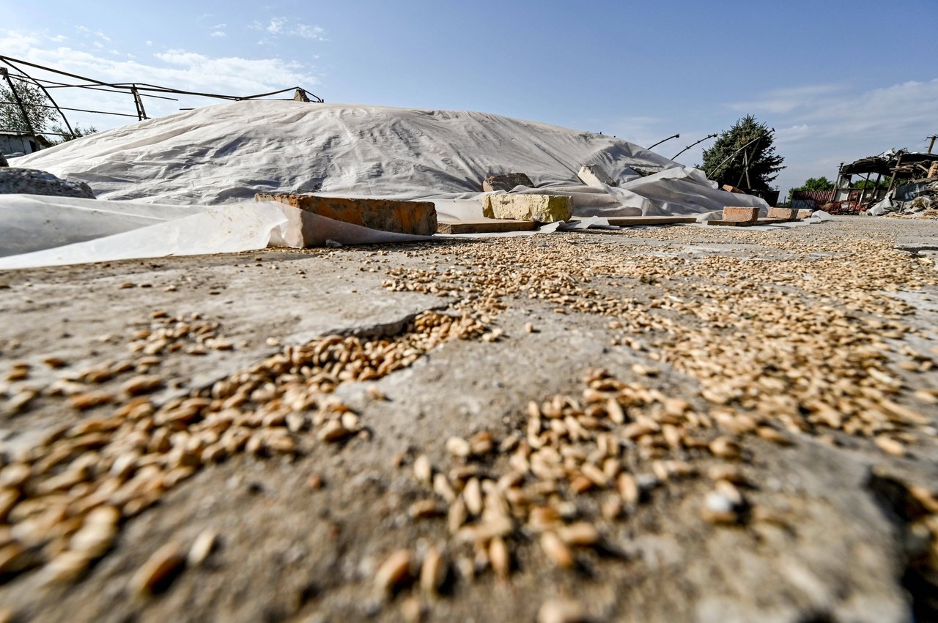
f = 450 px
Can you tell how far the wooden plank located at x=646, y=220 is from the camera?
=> about 1.70 meters
